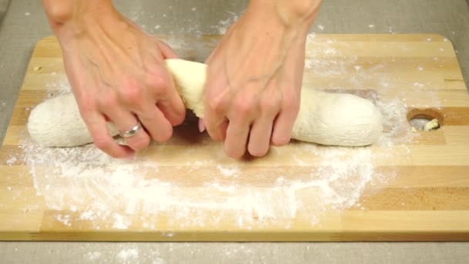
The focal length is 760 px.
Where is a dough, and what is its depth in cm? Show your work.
Position in the image: (191, 83)
Edge pixels: (31, 114), (379, 114)
Size in pixels = 379 - 31 = 348 px
Real size: about 33.7 cm
Distance = focal length * real size / size in pixels = 760 * 33.7 / 348 = 73.6 cm
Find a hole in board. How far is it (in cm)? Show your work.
Position in the image: (425, 119)
Edge pixels: (407, 116), (443, 120)
Size in pixels = sqrt((443 - 407)^2 + (120 - 116)^2) = 36 px
Real size: about 3.7 cm
Distance = focal length * real size / size in pixels = 760 * 3.7 / 36 = 78.1 cm
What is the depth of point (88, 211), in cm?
71.7
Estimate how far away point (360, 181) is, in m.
0.727
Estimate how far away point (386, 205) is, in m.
0.711
